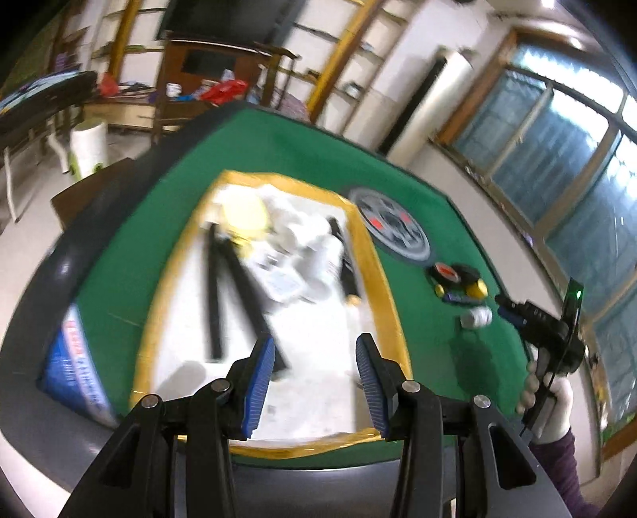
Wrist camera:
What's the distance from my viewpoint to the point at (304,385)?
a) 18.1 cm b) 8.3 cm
a) 18.1 cm

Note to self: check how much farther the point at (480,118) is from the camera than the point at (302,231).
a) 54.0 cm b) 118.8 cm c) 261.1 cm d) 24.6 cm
b) 118.8 cm

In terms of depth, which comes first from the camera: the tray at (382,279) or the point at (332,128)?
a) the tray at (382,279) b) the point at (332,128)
a) the tray at (382,279)

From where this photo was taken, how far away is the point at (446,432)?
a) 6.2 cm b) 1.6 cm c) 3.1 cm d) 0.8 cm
a) 6.2 cm

